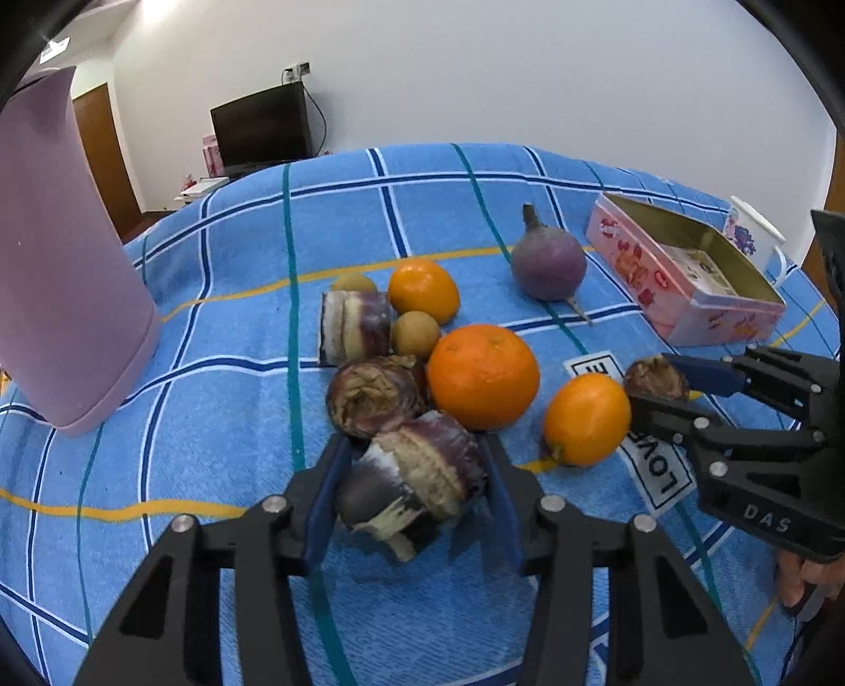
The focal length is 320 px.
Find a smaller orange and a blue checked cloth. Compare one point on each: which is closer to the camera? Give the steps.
Smaller orange: pixel (421, 284), depth ≈ 16.6 cm
Blue checked cloth: pixel (224, 413), depth ≈ 13.1 cm
Depths: 13.1 < 16.6
Closer to the camera: blue checked cloth
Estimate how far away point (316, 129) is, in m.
1.283
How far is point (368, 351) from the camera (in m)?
0.143
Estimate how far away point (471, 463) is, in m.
0.096
